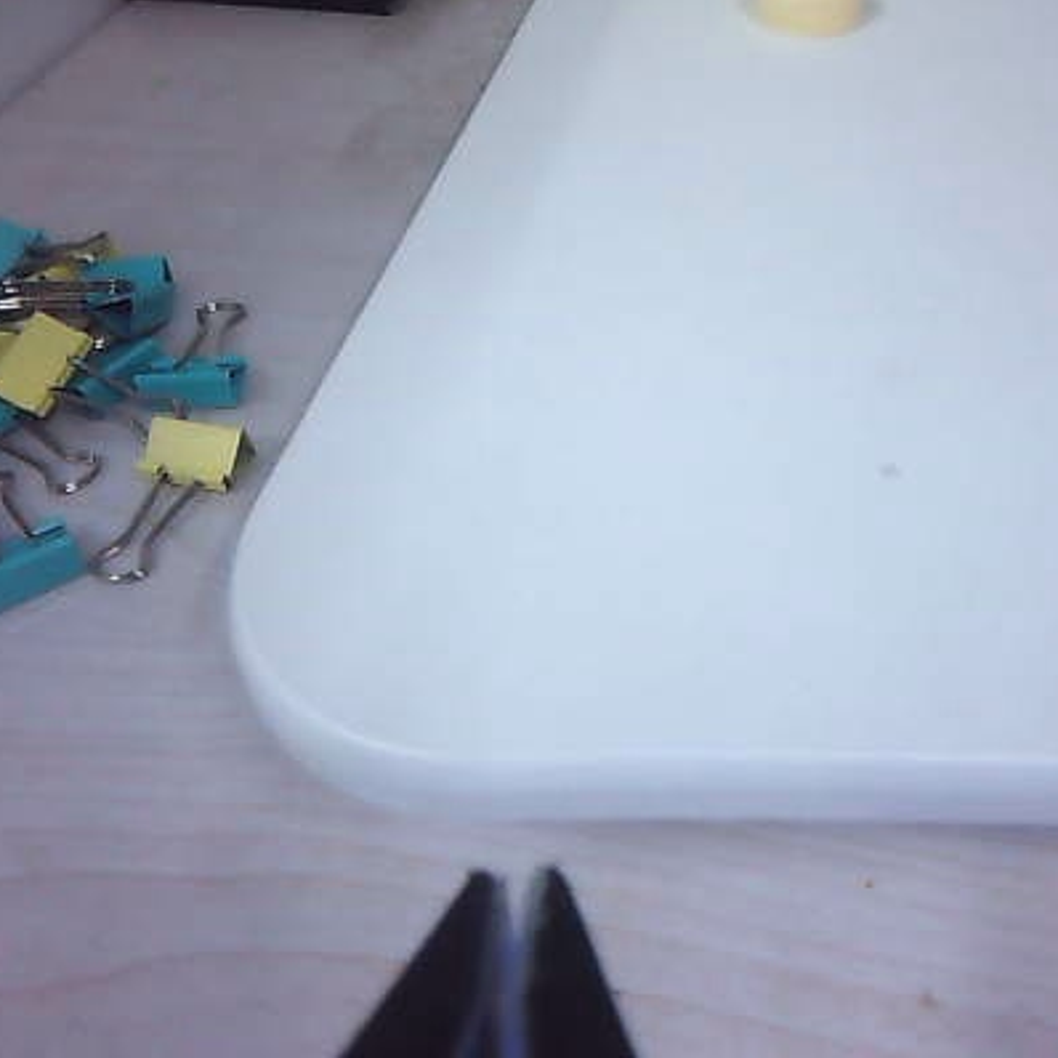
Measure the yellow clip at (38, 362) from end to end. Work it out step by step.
Actual span ≈ 2.4 cm
Edge pixels: (14, 401), (62, 325)
Span in the image = sqrt((62 - 14)^2 + (401 - 325)^2) = 90 px
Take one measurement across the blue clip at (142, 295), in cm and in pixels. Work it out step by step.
Actual span ≈ 2.6 cm
Edge pixels: (90, 304), (174, 290)
Span in the image = sqrt((174 - 90)^2 + (304 - 290)^2) = 85 px
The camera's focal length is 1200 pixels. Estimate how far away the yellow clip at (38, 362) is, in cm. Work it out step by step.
Distance = focal length * actual span / span in the image = 1200 * 2.4 / 90 = 32.0 cm
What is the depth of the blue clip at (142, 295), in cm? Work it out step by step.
Distance = focal length * actual span / span in the image = 1200 * 2.6 / 85 = 36.7 cm
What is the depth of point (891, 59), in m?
0.36
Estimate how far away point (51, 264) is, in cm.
37.5
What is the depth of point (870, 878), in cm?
23.2
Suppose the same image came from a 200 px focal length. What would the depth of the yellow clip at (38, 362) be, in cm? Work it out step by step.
Distance = focal length * actual span / span in the image = 200 * 2.4 / 90 = 5.3 cm
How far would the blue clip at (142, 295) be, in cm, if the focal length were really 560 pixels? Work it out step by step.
Distance = focal length * actual span / span in the image = 560 * 2.6 / 85 = 17.1 cm
